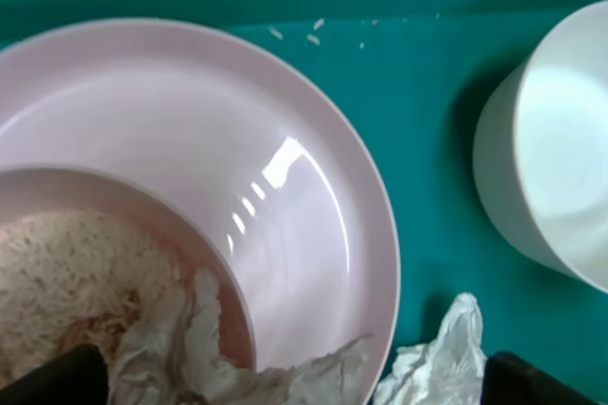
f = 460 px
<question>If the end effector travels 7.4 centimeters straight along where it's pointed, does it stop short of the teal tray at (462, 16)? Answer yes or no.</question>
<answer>yes</answer>
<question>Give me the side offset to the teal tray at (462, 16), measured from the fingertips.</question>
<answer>Maybe 8.0 centimeters to the right.</answer>
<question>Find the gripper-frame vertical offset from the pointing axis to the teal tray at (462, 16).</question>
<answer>Move 5.8 centimeters up.</answer>
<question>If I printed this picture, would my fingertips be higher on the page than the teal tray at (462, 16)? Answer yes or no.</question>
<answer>No.</answer>
